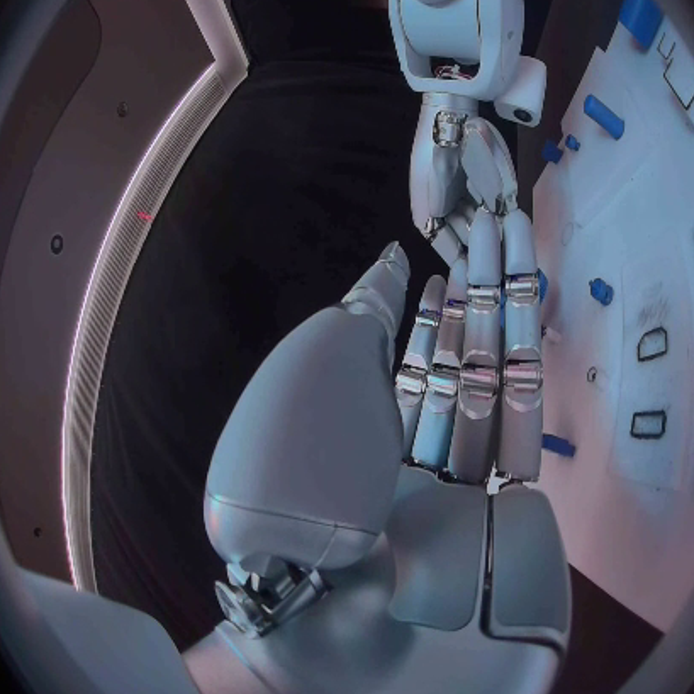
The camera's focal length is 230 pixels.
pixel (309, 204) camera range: 28 inches
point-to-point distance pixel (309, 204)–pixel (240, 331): 16 inches
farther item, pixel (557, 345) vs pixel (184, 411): pixel (184, 411)
